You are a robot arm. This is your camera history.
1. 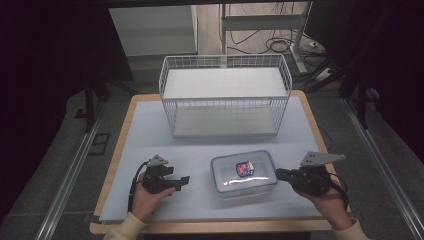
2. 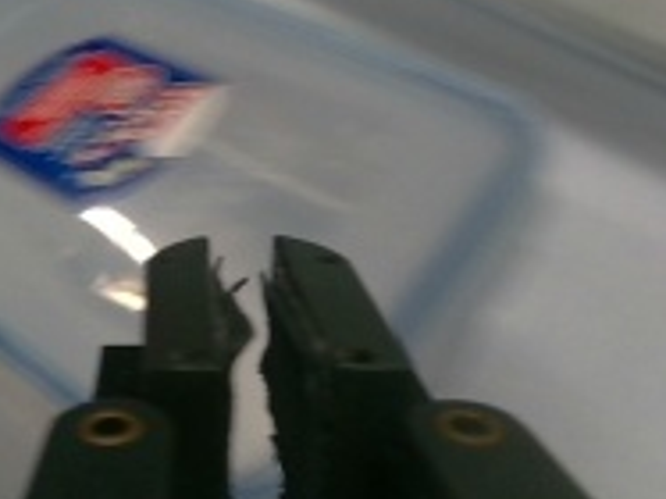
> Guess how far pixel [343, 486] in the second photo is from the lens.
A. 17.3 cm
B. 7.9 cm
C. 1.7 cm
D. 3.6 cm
B.
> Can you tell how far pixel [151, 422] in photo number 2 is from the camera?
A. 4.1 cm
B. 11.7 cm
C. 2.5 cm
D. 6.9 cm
D.
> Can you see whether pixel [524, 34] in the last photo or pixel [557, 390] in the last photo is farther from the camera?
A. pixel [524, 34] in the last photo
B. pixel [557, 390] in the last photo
A.
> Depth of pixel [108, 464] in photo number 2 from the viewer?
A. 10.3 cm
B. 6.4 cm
B.
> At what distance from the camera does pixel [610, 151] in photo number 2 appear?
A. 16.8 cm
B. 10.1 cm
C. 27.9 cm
C.
